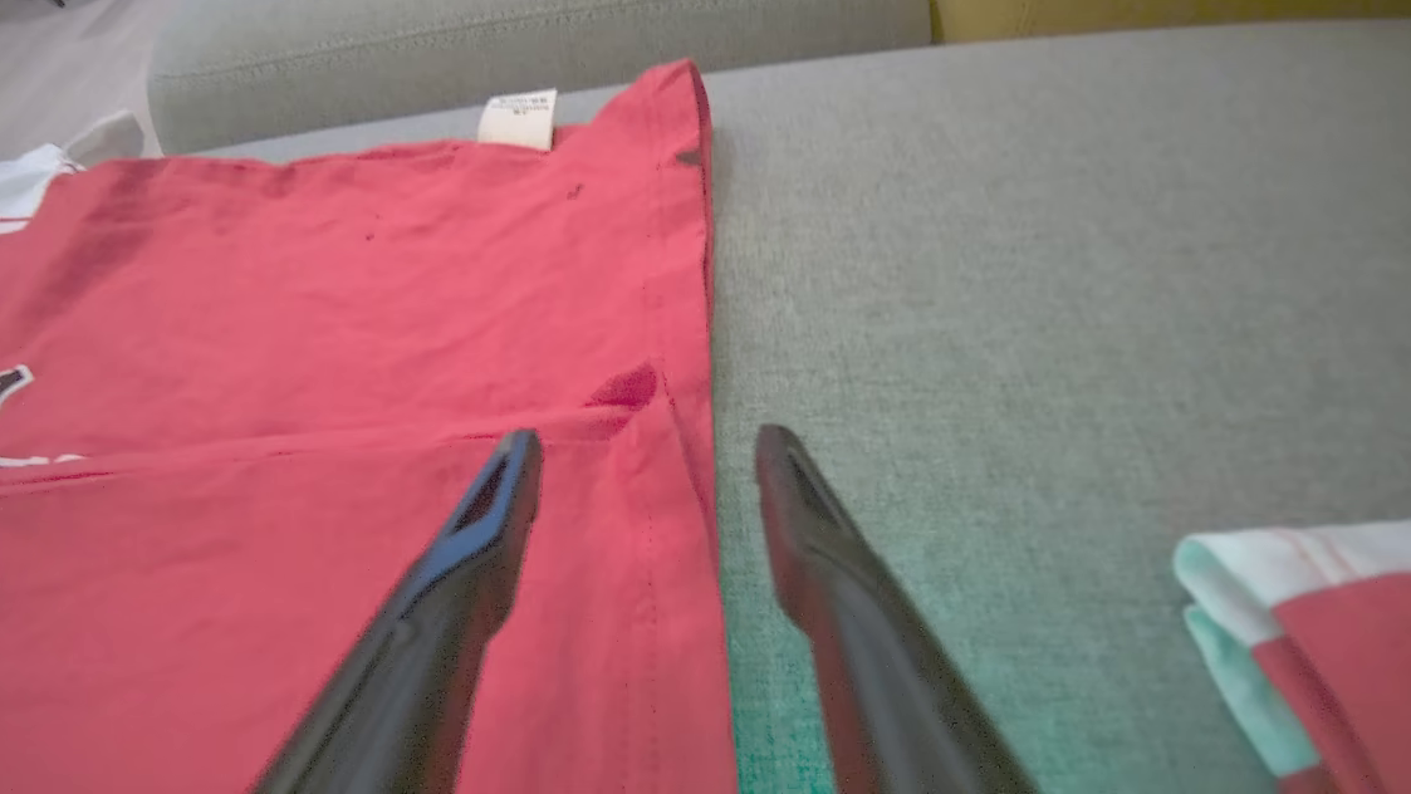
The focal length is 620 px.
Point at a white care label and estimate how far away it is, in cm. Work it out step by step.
Position in the image: (515, 119)
Edge pixels: (483, 114), (553, 120)
Apparent span = √((553 − 483)² + (120 − 114)²) = 70 px
Physical span ≈ 2.6 cm
Distance from the camera = focal length × physical span / apparent span = 620 × 2.6 / 70 = 23.0 cm
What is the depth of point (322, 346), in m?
0.18
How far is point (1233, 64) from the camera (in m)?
0.20
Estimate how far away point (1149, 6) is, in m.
0.30
